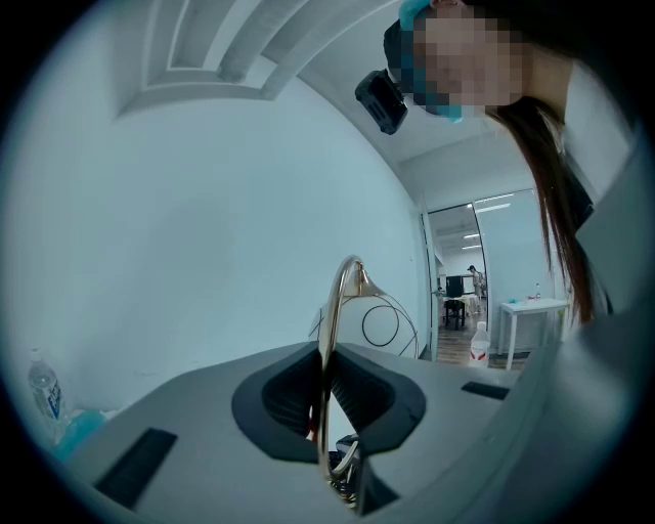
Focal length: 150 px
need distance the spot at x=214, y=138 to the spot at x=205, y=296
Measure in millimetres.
504 mm

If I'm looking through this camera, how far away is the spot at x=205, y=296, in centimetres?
33.6 cm

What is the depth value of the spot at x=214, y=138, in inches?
14.2 in

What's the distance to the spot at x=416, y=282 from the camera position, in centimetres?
171.7 cm

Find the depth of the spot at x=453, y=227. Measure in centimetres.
267.0 cm

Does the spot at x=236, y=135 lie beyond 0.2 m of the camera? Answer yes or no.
Yes

